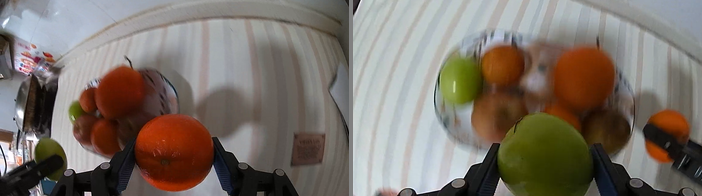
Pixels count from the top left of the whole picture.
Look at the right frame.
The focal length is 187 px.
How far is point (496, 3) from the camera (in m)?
0.273
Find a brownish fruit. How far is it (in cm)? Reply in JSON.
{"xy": [608, 128], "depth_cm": 20.0}
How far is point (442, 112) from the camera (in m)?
0.206
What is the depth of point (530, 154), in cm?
8.4
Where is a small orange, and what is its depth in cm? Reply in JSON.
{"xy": [502, 65], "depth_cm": 20.0}
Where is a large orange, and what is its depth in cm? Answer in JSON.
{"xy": [584, 76], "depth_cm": 19.3}
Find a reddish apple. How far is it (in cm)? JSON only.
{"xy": [497, 113], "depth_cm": 17.7}
